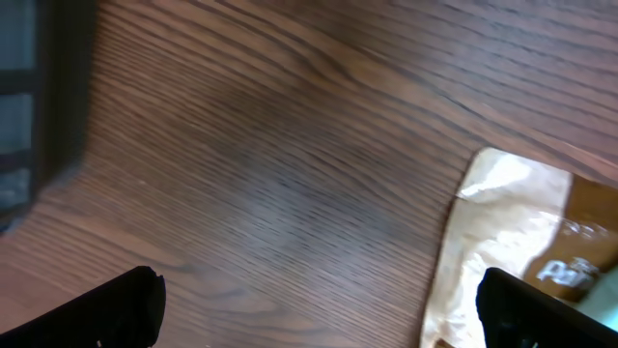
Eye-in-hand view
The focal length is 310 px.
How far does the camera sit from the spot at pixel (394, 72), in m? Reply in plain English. Measured from the camera, the spot at pixel (394, 72) is 0.144 m away.
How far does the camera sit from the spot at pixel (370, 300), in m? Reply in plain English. Measured from the camera, the spot at pixel (370, 300) is 0.192 m away.
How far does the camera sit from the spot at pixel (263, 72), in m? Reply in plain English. Measured from the camera, the spot at pixel (263, 72) is 0.155 m away.
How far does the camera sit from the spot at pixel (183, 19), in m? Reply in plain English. Measured from the camera, the spot at pixel (183, 19) is 0.153 m away.
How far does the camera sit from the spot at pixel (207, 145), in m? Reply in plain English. Measured from the camera, the spot at pixel (207, 145) is 0.175 m away.
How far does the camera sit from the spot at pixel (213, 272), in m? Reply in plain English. Measured from the camera, the spot at pixel (213, 272) is 0.207 m away.
